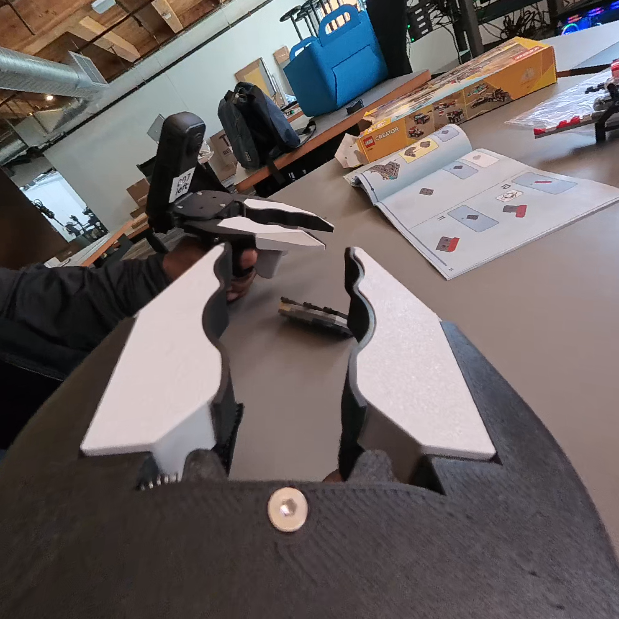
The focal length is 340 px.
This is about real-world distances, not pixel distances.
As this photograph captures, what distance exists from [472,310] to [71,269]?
408mm

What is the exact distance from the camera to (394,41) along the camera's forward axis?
4.144 feet

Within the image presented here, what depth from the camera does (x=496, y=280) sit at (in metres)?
0.230

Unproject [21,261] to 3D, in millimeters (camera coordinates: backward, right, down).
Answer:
(-1911, -1748, -296)

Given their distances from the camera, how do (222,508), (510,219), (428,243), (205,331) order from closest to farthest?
(222,508) < (205,331) < (510,219) < (428,243)

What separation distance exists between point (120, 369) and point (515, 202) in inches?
12.37

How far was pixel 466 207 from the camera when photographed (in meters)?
0.313

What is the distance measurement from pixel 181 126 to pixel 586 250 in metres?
0.313

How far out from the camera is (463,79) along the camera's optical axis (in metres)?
0.490

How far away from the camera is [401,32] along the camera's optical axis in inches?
48.47

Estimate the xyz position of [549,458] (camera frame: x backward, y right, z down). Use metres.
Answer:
(-0.068, 0.044, 0.027)

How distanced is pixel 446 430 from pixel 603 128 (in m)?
0.355

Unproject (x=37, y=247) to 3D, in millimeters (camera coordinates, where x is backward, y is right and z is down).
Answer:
(-1948, -1686, -387)

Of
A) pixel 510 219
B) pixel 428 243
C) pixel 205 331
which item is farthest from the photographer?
pixel 428 243

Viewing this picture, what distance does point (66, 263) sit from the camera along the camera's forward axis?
2.081m

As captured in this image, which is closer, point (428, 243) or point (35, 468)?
point (35, 468)

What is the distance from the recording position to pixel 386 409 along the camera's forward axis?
0.240 ft

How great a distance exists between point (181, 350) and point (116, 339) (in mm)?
18

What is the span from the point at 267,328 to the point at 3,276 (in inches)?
11.64

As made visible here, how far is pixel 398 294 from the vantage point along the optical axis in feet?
0.347

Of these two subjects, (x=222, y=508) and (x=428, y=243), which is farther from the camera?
(x=428, y=243)

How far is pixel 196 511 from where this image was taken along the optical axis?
2.05 inches
